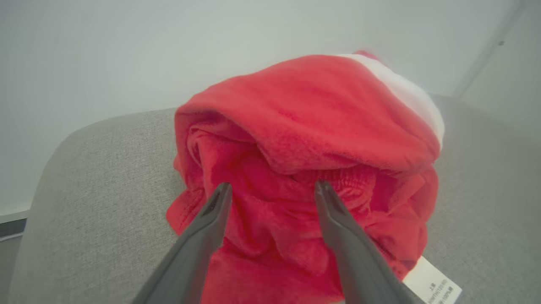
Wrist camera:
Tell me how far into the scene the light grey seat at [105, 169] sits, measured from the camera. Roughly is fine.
175 mm.
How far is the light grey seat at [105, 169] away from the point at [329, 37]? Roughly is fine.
555 mm.
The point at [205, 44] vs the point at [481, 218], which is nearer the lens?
The point at [481, 218].
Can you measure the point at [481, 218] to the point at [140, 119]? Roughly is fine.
423 mm.
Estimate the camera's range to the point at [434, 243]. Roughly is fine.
209 mm.
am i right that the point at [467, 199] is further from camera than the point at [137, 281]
Yes.
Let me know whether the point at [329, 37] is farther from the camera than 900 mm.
No.
